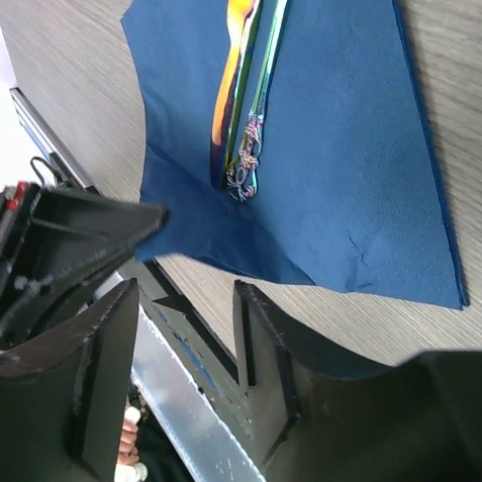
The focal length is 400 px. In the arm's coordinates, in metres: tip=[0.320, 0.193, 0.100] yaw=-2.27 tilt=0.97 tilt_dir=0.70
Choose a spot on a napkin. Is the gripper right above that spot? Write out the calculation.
Napkin: pixel (344, 152)
Where the gripper would land: (339, 211)
Error right in the image ~ -0.006 m
Error up in the image ~ 0.029 m
Image right, in the arm's axes = (cos(yaw), sin(yaw)) = (cos(-2.27), sin(-2.27)) = (-0.644, -0.765)
Image up, in the arm's axes = (-sin(yaw), cos(yaw)) = (0.765, -0.644)
Move = error right * image right + error up * image up = -0.006 * (-0.644, -0.765) + 0.029 * (0.765, -0.644) = (0.026, -0.014) m
Goal = tip + move = (0.320, 0.193) + (0.026, -0.014) = (0.346, 0.179) m
Distance to move = sqrt(0.026**2 + (-0.014)**2) = 0.030 m
Lined up (within 0.02 m)? 0.030 >= 0.02, so no
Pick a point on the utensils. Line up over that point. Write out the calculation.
Utensils: pixel (258, 97)
Where the gripper would land: (339, 211)
Error right in the image ~ -0.059 m
Error up in the image ~ 0.036 m
Image right, in the arm's axes = (cos(yaw), sin(yaw)) = (cos(-2.27), sin(-2.27)) = (-0.644, -0.765)
Image up, in the arm's axes = (-sin(yaw), cos(yaw)) = (0.765, -0.644)
Move = error right * image right + error up * image up = -0.059 * (-0.644, -0.765) + 0.036 * (0.765, -0.644) = (0.066, 0.022) m
Goal = tip + move = (0.320, 0.193) + (0.066, 0.022) = (0.386, 0.215) m
Distance to move = sqrt(0.066**2 + 0.022**2) = 0.070 m
Lined up already (within 0.02 m)? 0.070 >= 0.02, so no
